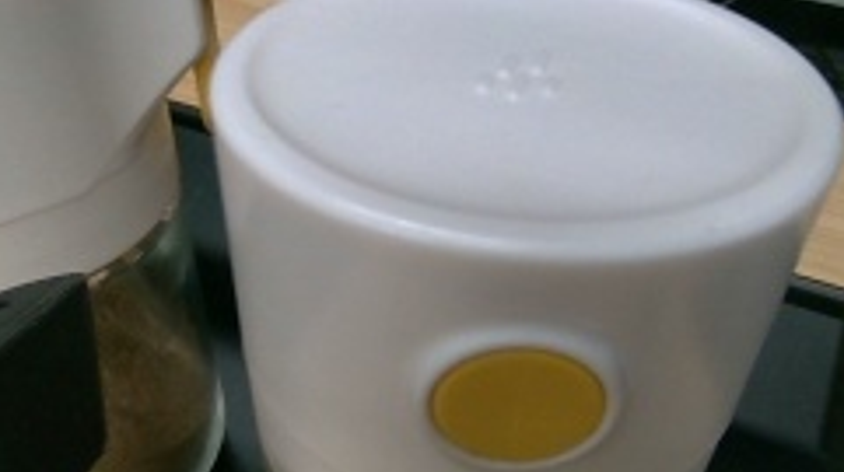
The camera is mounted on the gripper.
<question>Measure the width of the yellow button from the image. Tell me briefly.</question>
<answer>The width of the yellow button is 1.4cm.</answer>
